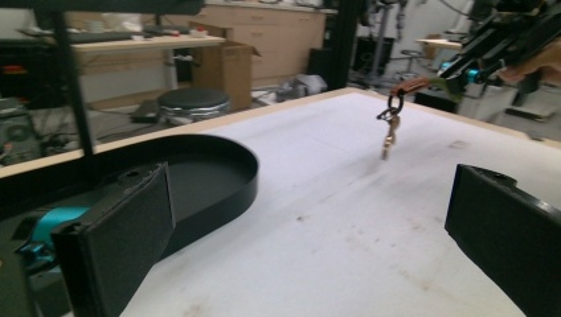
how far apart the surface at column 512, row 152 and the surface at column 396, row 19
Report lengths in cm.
about 366.0 centimeters
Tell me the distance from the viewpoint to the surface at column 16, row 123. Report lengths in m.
about 1.237 meters
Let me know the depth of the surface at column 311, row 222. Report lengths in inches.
about 11.1 inches
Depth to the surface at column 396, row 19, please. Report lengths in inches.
about 138.9 inches
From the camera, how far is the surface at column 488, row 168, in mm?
about 413 millimeters
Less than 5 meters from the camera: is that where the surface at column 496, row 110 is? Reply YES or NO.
YES
